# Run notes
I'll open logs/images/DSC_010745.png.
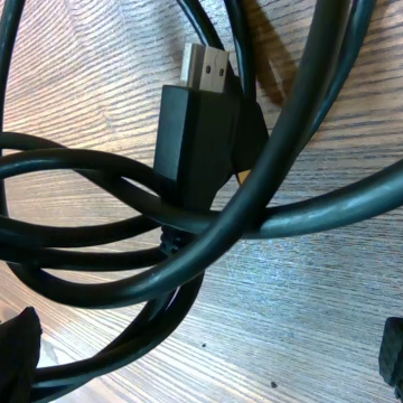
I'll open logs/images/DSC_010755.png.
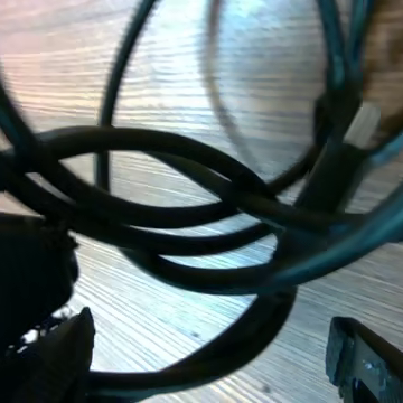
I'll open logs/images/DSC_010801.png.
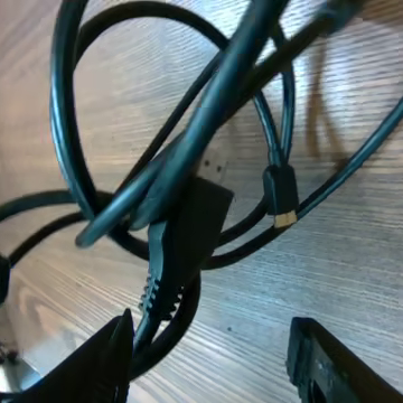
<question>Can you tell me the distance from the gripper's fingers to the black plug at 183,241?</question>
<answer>2.5 centimeters</answer>
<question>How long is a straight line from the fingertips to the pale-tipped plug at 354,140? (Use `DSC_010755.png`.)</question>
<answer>6.8 centimeters</answer>
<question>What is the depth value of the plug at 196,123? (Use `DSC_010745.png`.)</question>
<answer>9.0 centimeters</answer>
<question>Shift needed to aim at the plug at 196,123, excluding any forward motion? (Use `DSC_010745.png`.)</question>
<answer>0.5 centimeters to the left / 5.1 centimeters up</answer>
